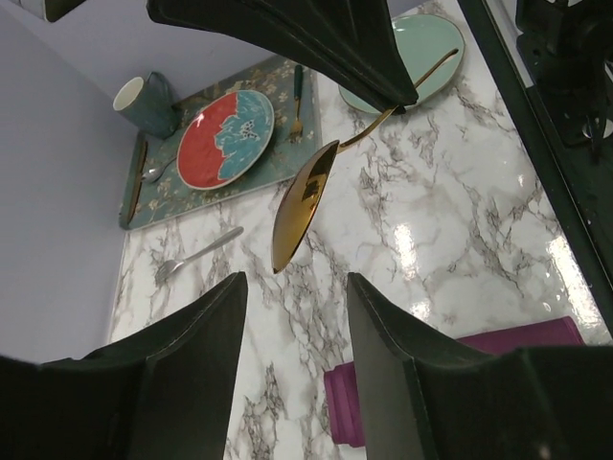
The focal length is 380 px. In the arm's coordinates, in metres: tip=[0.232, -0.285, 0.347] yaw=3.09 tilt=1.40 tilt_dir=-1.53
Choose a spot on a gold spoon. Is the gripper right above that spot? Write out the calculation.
Gold spoon: at (299, 205)
Spot straight below the gripper: (443, 380)
Error right in the image ~ 0.019 m, ignoring height (the point only appears left of the landing spot because of the viewpoint)
Error up in the image ~ 0.013 m
Image right, in the arm's axes = (cos(yaw), sin(yaw)) = (cos(3.09), sin(3.09)) = (-0.999, 0.052)
Image up, in the arm's axes = (-sin(yaw), cos(yaw)) = (-0.052, -0.999)
Move = error right * image right + error up * image up = 0.019 * (-0.999, 0.052) + 0.013 * (-0.052, -0.999) = (-0.020, -0.012) m
Goal = tip + move = (0.232, -0.285) + (-0.020, -0.012) = (0.212, -0.297) m
Distance to move = sqrt((-0.020)**2 + (-0.012)**2) = 0.023 m
Lined up (within 0.02 m)? 0.023 >= 0.02, so no
